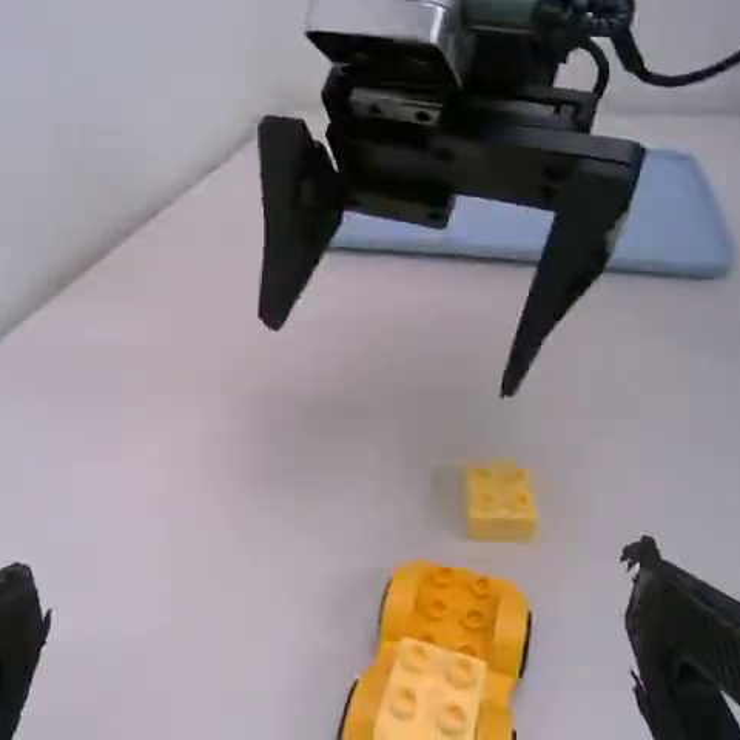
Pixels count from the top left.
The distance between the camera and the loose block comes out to 295 millimeters.
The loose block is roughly 33 millimeters across.
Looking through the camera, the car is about 248 millimeters away.
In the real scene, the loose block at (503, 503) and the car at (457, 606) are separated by 66 millimeters, point to point.
